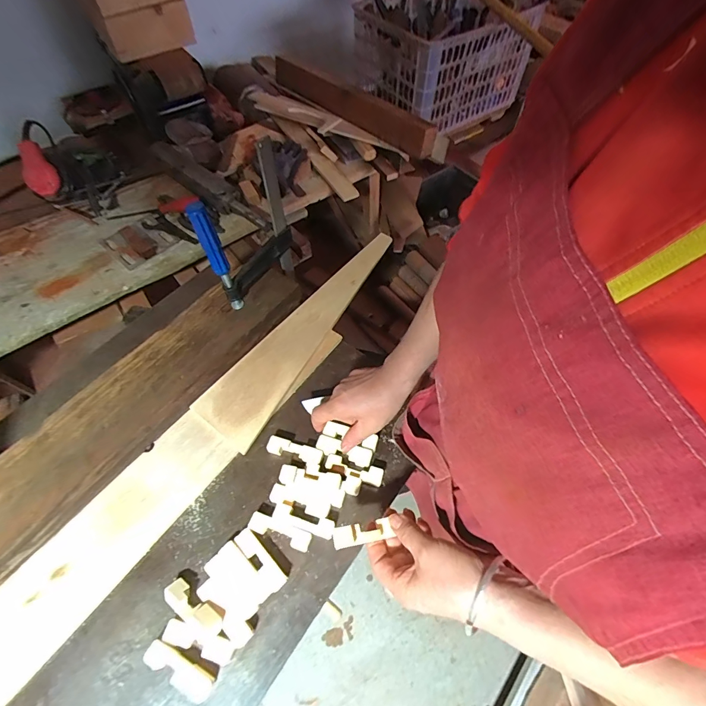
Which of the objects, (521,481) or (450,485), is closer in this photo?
(521,481)

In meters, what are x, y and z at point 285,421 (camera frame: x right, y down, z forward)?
(-0.100, 0.101, 0.572)

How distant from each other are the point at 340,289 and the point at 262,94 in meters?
0.806

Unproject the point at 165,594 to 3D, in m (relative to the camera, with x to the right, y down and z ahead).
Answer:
(-0.211, 0.272, 0.433)

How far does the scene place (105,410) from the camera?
0.519 metres

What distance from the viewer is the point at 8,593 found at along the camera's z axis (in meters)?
0.447

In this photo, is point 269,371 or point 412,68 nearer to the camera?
point 269,371

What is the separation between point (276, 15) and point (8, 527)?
1737 mm

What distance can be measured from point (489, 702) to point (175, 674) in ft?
3.155

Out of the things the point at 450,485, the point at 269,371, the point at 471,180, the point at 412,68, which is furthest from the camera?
the point at 471,180

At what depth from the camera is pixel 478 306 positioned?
8.89 inches

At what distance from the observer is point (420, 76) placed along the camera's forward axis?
983 mm

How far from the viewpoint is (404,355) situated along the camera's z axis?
463 millimetres

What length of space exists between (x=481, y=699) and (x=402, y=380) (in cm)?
104.9

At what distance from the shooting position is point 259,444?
1.800ft

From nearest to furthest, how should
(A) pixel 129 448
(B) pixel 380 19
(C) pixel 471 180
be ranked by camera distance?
(A) pixel 129 448 < (B) pixel 380 19 < (C) pixel 471 180

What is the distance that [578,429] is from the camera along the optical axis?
17.4 cm

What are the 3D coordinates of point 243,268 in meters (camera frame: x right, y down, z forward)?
(-0.171, -0.131, 0.598)

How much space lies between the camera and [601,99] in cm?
19.5

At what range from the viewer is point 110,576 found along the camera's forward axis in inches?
18.01

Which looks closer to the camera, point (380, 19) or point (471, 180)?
point (380, 19)

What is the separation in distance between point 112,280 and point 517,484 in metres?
0.926

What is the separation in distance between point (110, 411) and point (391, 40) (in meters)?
1.251
